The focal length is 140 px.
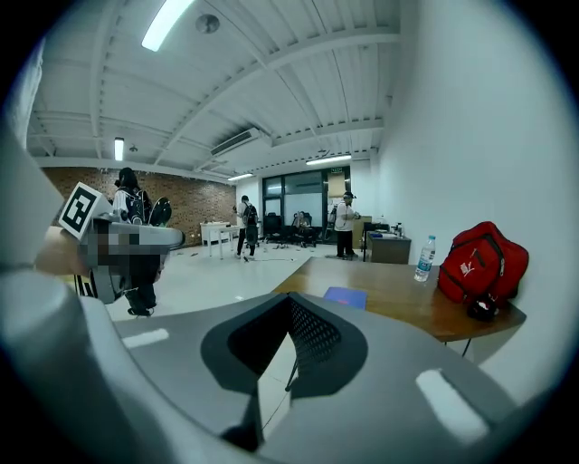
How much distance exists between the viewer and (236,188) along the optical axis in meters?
5.653

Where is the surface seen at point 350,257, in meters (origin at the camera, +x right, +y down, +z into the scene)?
(1.271, 0.615, 2.709)

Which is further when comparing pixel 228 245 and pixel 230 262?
pixel 228 245

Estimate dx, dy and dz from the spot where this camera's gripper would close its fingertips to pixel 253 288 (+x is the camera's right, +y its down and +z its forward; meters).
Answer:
(-0.505, 0.795, 1.703)

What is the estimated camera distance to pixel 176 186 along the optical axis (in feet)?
11.964

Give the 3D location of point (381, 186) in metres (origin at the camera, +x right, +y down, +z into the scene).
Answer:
(2.176, -1.009, 2.845)

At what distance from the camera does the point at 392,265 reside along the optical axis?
671 mm

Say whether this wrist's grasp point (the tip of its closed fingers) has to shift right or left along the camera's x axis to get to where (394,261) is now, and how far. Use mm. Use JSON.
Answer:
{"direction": "right", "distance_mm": 1268}

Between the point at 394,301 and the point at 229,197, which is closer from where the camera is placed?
the point at 394,301

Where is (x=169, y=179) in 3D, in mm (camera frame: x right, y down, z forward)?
(-3853, -1556, 3414)

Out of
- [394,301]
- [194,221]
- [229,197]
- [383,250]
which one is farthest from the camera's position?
[229,197]

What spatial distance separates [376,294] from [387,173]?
273.3 cm

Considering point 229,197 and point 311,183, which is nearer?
point 311,183

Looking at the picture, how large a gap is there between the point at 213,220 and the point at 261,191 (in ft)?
7.321

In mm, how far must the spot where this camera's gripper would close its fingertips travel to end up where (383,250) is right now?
1764

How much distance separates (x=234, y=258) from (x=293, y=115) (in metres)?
3.304

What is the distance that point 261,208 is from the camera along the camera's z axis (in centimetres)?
525.7

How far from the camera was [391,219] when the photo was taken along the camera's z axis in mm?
2125

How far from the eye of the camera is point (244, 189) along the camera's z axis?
17.782ft

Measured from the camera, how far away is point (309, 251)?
361.8 centimetres

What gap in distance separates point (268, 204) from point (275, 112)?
138.21 inches

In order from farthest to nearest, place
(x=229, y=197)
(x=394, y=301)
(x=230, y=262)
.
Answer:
1. (x=229, y=197)
2. (x=230, y=262)
3. (x=394, y=301)

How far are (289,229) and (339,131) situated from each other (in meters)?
3.373

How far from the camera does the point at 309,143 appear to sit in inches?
123.58

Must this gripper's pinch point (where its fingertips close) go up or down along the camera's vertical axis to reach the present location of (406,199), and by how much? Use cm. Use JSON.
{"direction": "up", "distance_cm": 42.1}

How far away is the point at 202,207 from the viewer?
450.0 centimetres

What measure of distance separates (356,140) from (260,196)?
378.0 cm
